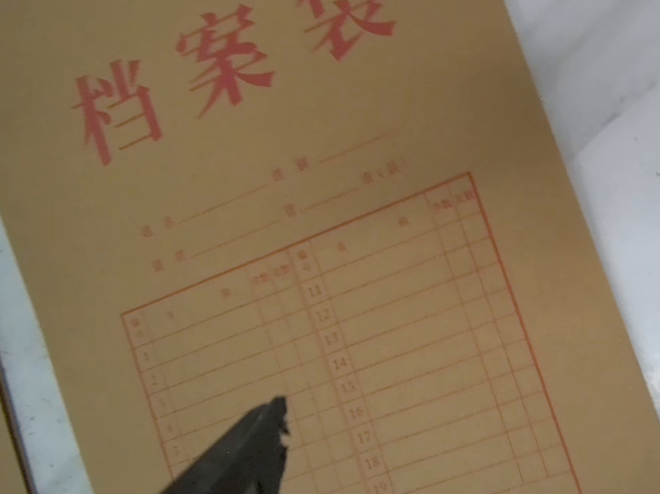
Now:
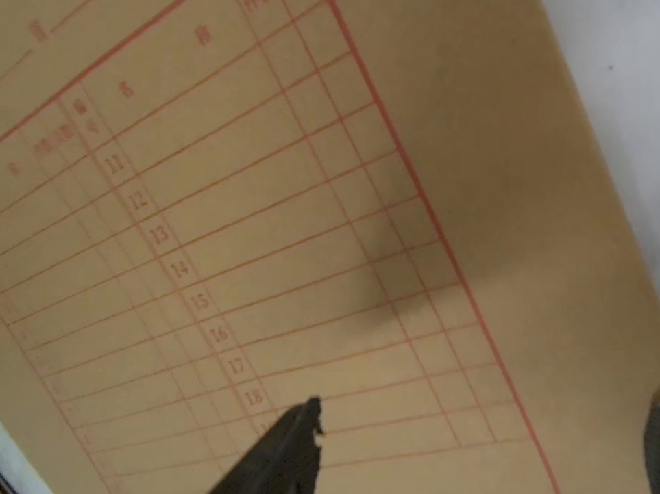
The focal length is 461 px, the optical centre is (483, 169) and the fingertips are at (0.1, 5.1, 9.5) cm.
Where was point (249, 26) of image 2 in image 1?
[432, 219]
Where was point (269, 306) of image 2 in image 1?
[402, 388]
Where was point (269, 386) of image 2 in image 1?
[387, 452]
